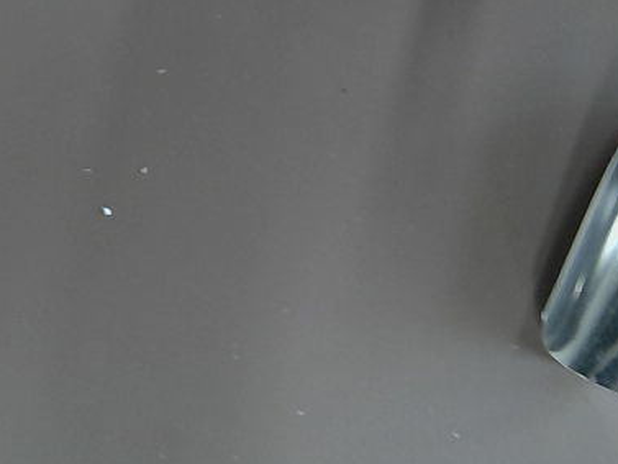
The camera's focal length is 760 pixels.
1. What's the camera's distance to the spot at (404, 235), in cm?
32.2 centimetres
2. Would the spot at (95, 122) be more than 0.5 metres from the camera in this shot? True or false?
false
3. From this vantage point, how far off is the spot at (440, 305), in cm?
32.5 centimetres
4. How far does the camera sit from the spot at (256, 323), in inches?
12.8 inches
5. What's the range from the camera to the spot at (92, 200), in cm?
31.9 centimetres
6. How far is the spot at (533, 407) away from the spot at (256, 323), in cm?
12.3 centimetres
